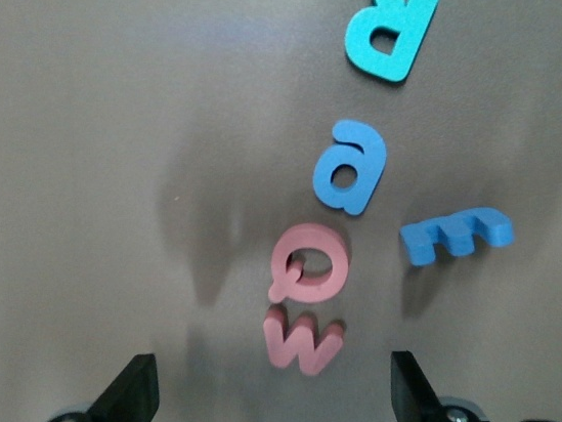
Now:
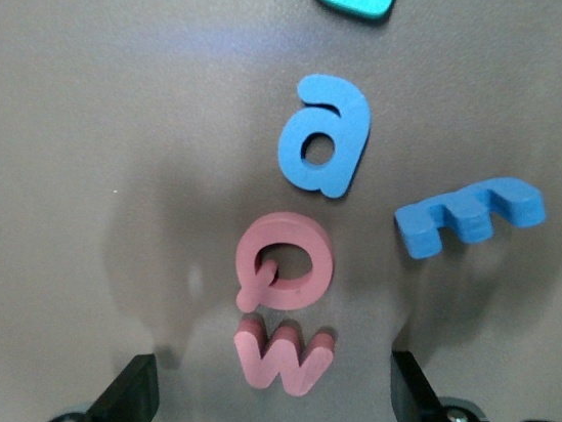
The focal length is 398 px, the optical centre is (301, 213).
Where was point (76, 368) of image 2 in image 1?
[123, 343]
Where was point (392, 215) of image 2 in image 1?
[398, 231]
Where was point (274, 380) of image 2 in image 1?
[292, 361]
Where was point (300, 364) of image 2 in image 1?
[315, 348]
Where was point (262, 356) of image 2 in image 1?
[284, 340]
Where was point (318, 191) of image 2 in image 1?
[342, 208]
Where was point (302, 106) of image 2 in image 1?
[334, 143]
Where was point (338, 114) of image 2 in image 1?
[362, 151]
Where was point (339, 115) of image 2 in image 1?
[362, 152]
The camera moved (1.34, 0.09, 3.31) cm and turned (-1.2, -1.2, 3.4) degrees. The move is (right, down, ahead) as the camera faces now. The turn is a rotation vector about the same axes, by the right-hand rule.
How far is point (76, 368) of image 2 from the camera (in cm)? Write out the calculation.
Same point in image 1: (123, 343)
Lens distortion: small
Corrected for the turn = (123, 343) rotated by (1.2, 1.2, -3.4) degrees = (142, 343)
Disparity in x = 142 - 76 = 66 px
Pixels from centre = 142 - 301 = -159 px
Depth = (focal length * move right - pixels from centre * move ahead) / disparity = (398 * 1.34 - (-159) * 3.31) / 66 = (533.32 - (-526.29)) / 66 = 1059.61 / 66 = 16.1 cm
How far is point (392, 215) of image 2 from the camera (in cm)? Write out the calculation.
Same point in image 1: (398, 231)
Lens distortion: small
Corrected for the turn = (398, 231) rotated by (1.2, 1.2, -3.4) degrees = (407, 217)
Disparity in x = 407 - 392 = 15 px
Pixels from centre = 407 - 301 = 106 px
Depth = (focal length * move right - pixels from centre * move ahead) / disparity = (398 * 1.34 - 106 * 3.31) / 15 = (533.32 - 350.86) / 15 = 182.46 / 15 = 12.2 cm
